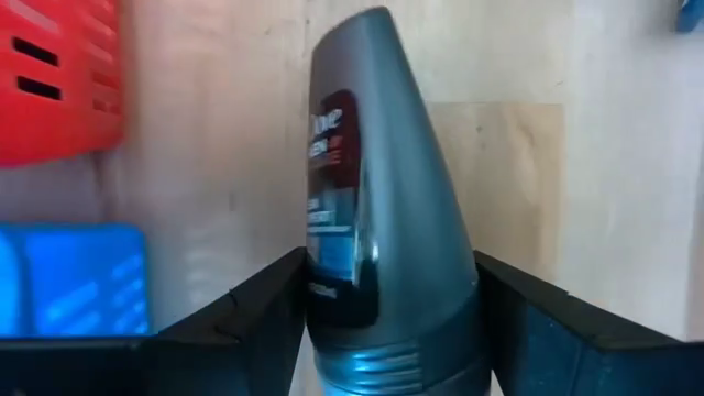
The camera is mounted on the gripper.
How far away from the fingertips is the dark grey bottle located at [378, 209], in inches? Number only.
1.5

